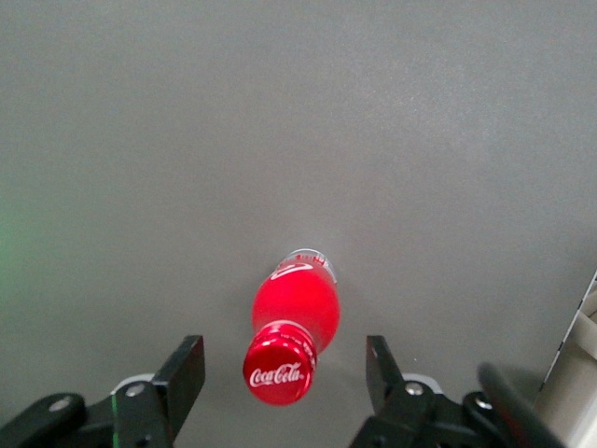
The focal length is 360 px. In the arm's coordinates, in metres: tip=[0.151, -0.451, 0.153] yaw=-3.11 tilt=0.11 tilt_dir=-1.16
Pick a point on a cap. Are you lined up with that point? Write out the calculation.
Cap: at (281, 361)
Spot straight below the gripper: (280, 348)
Gap right in the image ≈ 0.003 m
Gap up in the image ≈ 0.005 m (as if seen from straight overhead; perspective puts the point's pixel below the landing spot)
Image right, in the arm's axes = (cos(yaw), sin(yaw)) = (cos(-3.11), sin(-3.11)) = (-1.000, -0.032)
Image up, in the arm's axes = (-sin(yaw), cos(yaw)) = (0.032, -1.000)
Move = gap right * image right + gap up * image up = 0.003 * (-1.000, -0.032) + 0.005 * (0.032, -1.000) = (-0.003, -0.005) m
New position = tip + move = (0.151, -0.451) + (-0.003, -0.005) = (0.148, -0.456) m
Length of the move = sqrt((-0.003)^2 + (-0.005)^2) = 0.006 m
Lined up (within 0.02 m)? 0.006 < 0.02, so yes
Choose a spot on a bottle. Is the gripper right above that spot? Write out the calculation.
Bottle: at (297, 305)
Spot straight below the gripper: (280, 348)
Gap right in the image ≈ 0.008 m
Gap up in the image ≈ 0.016 m
Image right, in the arm's axes = (cos(yaw), sin(yaw)) = (cos(-3.11), sin(-3.11)) = (-1.000, -0.032)
Image up, in the arm's axes = (-sin(yaw), cos(yaw)) = (0.032, -1.000)
Move = gap right * image right + gap up * image up = 0.008 * (-1.000, -0.032) + 0.016 * (0.032, -1.000) = (-0.007, -0.016) m
New position = tip + move = (0.151, -0.451) + (-0.007, -0.016) = (0.144, -0.467) m
Length of the move = sqrt((-0.007)^2 + (-0.016)^2) = 0.017 m
Lined up (within 0.02 m)? 0.017 < 0.02, so yes
